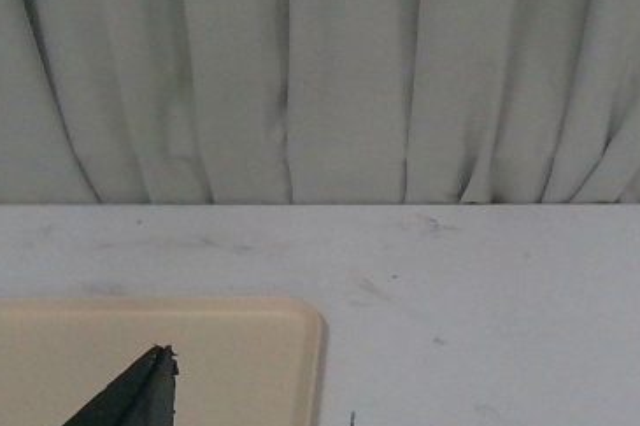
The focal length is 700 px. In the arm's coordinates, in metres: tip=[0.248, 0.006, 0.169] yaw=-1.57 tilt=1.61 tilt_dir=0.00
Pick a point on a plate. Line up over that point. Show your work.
Plate: pixel (41, 379)
Spot straight below the gripper: below the picture
Gap right in the picture: about -0.230 m
Gap up in the picture: about 0.267 m
Picture right, in the arm's axes = (cos(yaw), sin(yaw)) = (cos(-1.57), sin(-1.57)) = (0.001, -1.000)
Picture up, in the arm's axes = (-sin(yaw), cos(yaw)) = (1.000, 0.001)
Move = gap right * picture right + gap up * picture up = -0.230 * (0.001, -1.000) + 0.267 * (1.000, 0.001) = (0.267, 0.230) m
New position = tip + move = (0.248, 0.006) + (0.267, 0.230) = (0.515, 0.236) m
Distance to move = sqrt(0.267^2 + 0.230^2) = 0.352 m
Lined up to begin with (within 0.02 m)? 0.352 >= 0.02, so no
